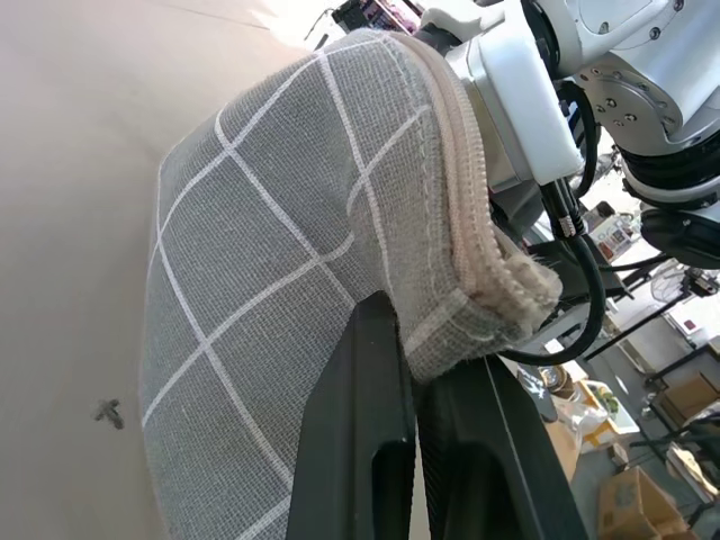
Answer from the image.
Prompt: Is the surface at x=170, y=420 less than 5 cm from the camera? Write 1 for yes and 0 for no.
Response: 0

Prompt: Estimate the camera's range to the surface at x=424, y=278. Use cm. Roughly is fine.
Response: 7 cm

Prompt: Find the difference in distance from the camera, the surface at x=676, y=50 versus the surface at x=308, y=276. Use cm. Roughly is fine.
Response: 10 cm

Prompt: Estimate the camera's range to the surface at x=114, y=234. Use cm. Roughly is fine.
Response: 17 cm

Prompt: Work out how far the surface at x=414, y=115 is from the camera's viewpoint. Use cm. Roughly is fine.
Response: 8 cm

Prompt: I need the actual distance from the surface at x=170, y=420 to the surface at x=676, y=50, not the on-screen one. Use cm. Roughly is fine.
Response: 25 cm

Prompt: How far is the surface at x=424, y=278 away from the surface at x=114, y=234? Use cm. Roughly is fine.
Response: 15 cm

